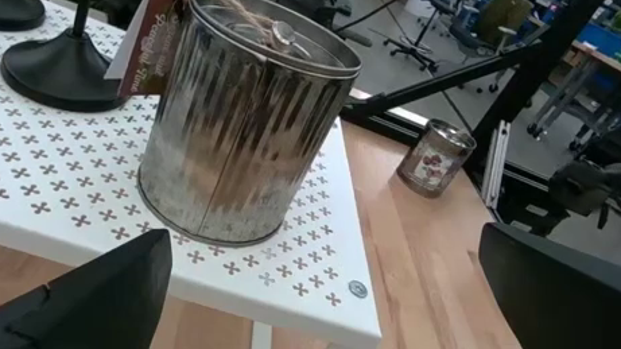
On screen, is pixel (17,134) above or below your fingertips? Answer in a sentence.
In the camera image, pixel (17,134) is above the fingertips.
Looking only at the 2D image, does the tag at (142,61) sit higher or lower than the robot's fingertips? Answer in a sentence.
The tag at (142,61) is higher in the 2D image.
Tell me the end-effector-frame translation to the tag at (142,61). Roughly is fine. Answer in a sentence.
To bring the fingertips to the tag at (142,61), the gripper must move 71 mm to the left, 33 mm up and 95 mm forward.
